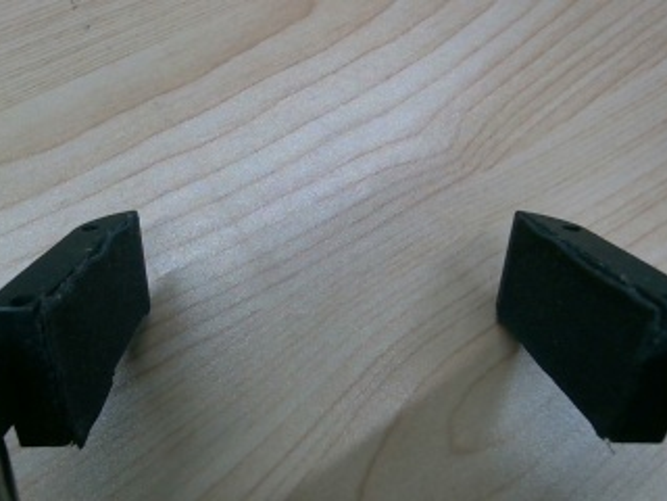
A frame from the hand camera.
- From where this photo was taken, how far away is pixel (590, 201), in millimetres?
- about 125 mm
- camera-to-pixel (640, 36) minus camera-to-pixel (365, 293), in millimetres?
- about 41 mm
- Along the viewing direction, how far away is pixel (407, 481), in millimetres?
- about 95 mm
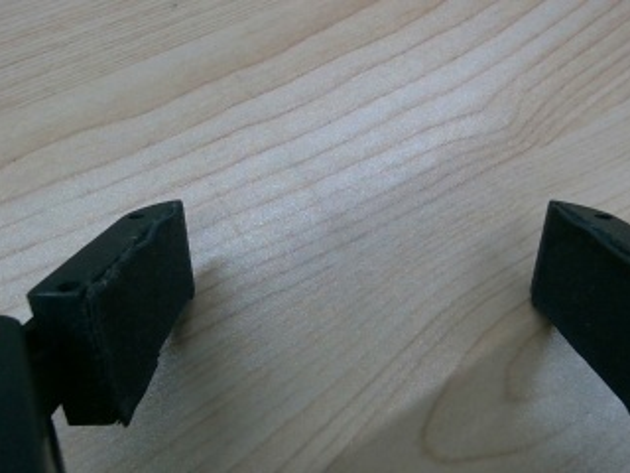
- From where this photo was taken, how far away is pixel (312, 52), in millimetres?
- about 137 mm
- camera-to-pixel (288, 34) minus camera-to-pixel (73, 403), in millimetres?
- about 72 mm
- Along the viewing direction, how far away is pixel (489, 324), in millimetres?
- about 102 mm
